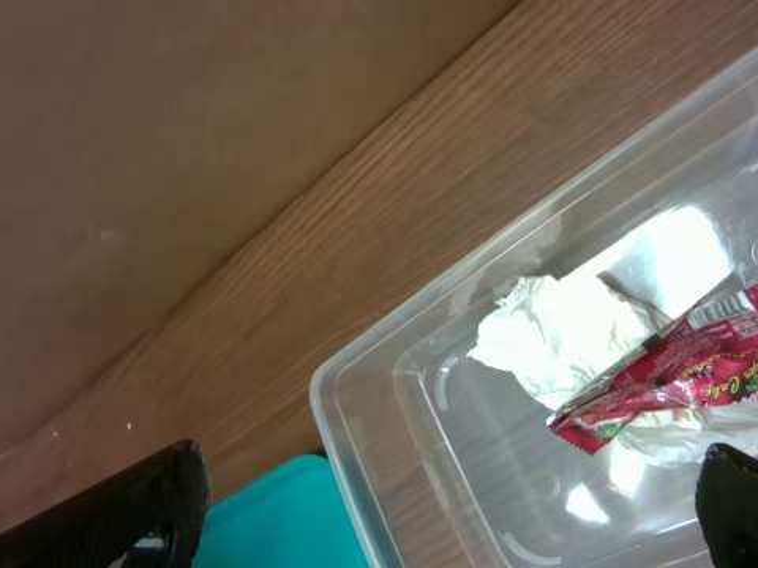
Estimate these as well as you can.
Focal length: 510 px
claw tip to the red wrapper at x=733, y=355 distance: 0.206 m
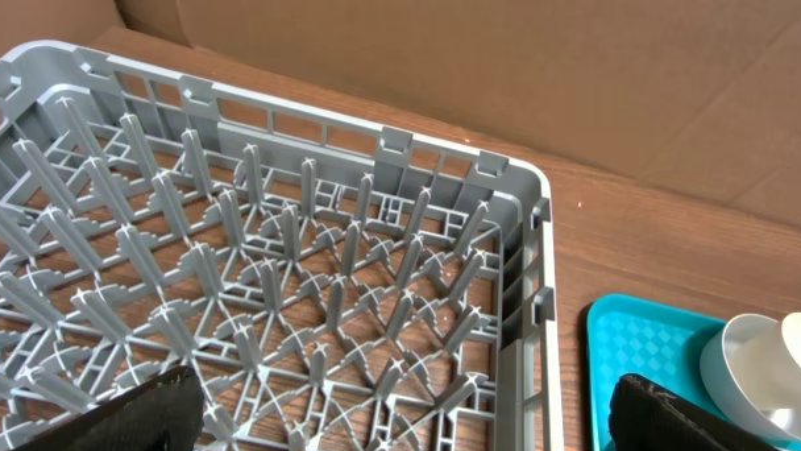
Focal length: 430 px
claw tip to the cup distance: 0.430 m
